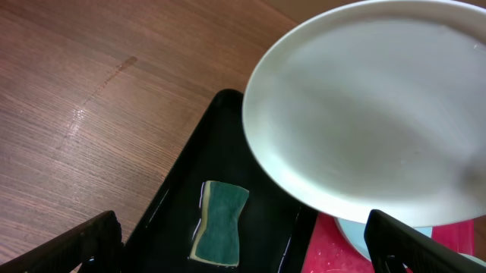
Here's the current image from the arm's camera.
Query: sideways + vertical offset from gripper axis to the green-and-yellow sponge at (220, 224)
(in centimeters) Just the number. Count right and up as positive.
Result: -2.6, -14.5
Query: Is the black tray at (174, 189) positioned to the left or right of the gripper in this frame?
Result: left
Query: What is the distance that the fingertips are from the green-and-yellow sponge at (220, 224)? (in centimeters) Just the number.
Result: 20.4
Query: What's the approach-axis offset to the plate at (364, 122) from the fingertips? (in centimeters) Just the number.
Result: 10.6
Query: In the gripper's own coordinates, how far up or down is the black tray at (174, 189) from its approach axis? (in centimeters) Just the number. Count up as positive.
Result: -11.9
